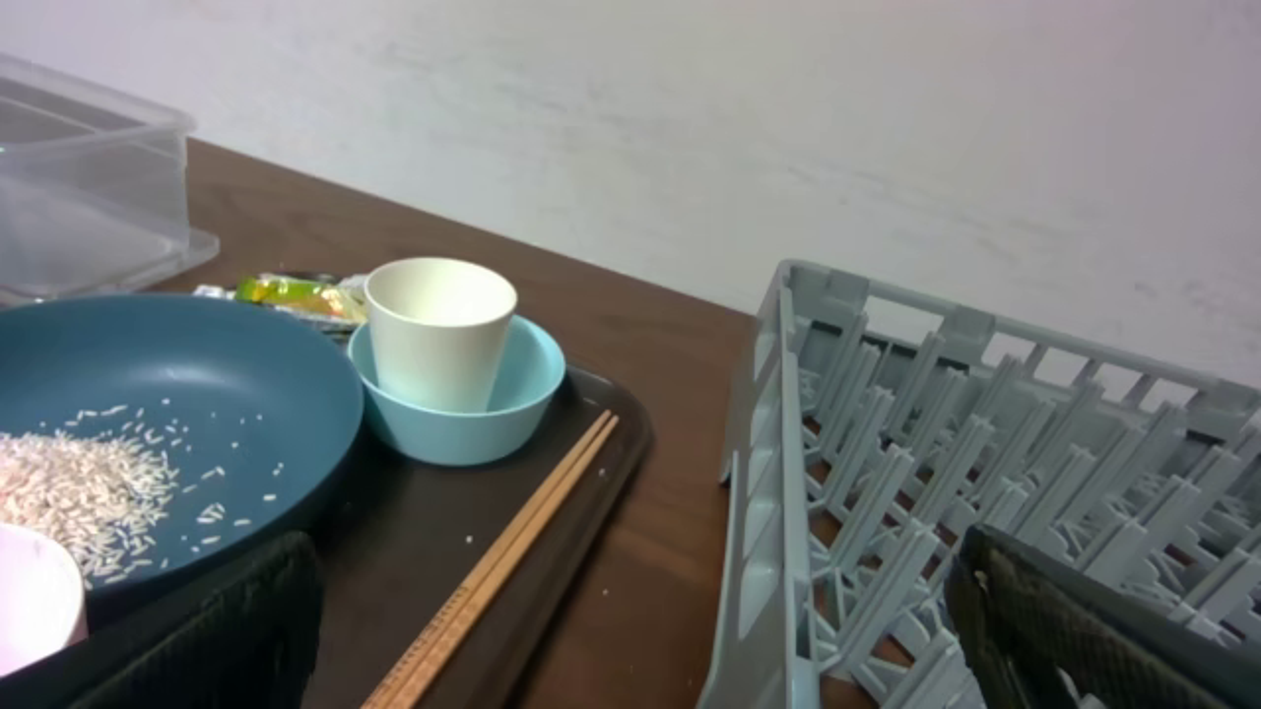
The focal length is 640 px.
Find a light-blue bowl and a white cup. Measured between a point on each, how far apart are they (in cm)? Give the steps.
Light-blue bowl: pixel (436, 436), depth ~ 33.0 cm
White cup: pixel (440, 298), depth ~ 34.9 cm
Offset across the image ~ 7.3 cm
Depth offset = 34.9 - 33.0 = 1.9 cm
Straight-line distance = sqrt(offset across the image**2 + depth offset**2) = sqrt(7.3**2 + 1.9**2) = 7.5 cm
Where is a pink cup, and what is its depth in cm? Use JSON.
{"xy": [42, 581], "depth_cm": 16.0}
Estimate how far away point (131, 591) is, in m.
0.207
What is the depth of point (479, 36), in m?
0.583
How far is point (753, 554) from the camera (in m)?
0.251
